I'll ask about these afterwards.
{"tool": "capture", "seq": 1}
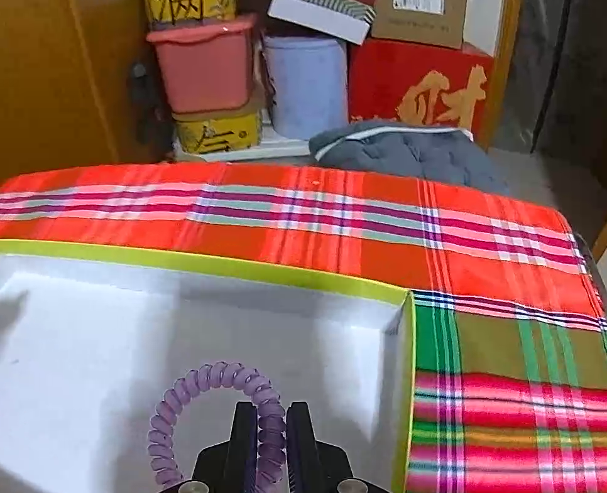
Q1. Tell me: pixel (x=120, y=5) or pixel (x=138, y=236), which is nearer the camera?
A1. pixel (x=138, y=236)

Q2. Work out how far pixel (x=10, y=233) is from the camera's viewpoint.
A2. 27.1 centimeters

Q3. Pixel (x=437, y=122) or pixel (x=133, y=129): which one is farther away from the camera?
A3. pixel (x=437, y=122)

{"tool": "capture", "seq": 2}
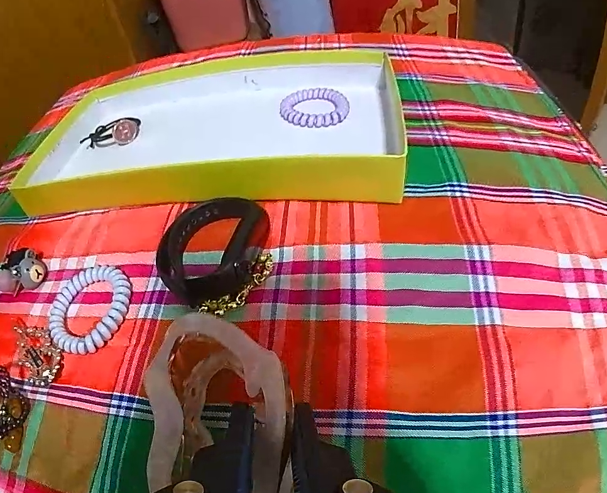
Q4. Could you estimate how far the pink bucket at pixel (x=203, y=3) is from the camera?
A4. 79.5 centimeters

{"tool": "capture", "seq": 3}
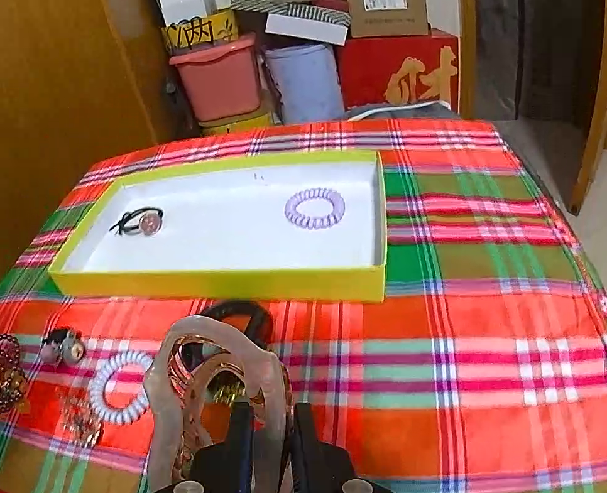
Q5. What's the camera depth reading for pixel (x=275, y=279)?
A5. 25.7 centimeters

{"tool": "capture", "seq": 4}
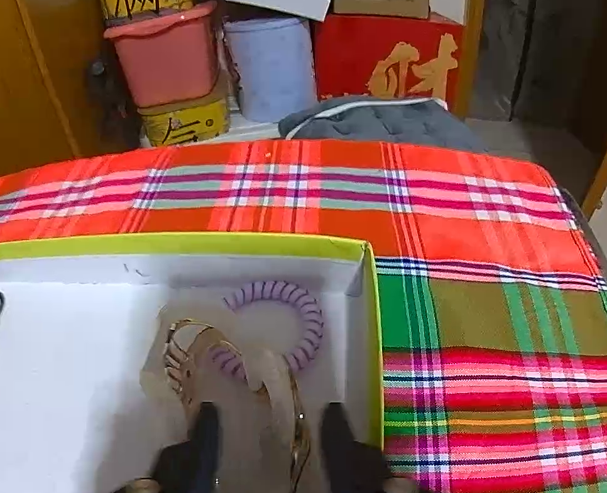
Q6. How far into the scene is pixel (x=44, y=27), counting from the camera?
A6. 44.9 centimeters

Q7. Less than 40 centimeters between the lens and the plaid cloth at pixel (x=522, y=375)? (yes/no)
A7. yes

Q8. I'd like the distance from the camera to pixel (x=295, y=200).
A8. 23.8 centimeters

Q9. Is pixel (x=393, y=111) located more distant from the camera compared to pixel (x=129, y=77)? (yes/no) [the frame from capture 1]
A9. yes

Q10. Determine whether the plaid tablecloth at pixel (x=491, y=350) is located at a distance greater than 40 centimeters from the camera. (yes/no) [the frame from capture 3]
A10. no

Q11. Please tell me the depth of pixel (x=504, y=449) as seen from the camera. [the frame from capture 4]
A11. 12.7 centimeters

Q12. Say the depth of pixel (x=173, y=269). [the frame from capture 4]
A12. 18.0 centimeters

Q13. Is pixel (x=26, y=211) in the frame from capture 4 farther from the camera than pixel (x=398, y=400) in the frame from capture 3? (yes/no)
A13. yes

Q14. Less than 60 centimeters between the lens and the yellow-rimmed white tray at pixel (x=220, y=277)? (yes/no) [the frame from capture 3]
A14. yes

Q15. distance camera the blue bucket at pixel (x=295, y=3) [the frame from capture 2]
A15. 87.1 centimeters

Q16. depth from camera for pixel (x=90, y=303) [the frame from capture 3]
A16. 29.3 centimeters

